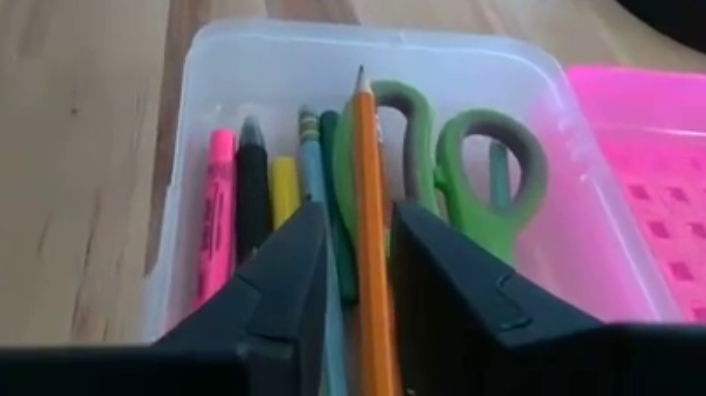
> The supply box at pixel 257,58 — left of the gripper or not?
Yes.
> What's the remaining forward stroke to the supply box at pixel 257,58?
About 11.0cm.
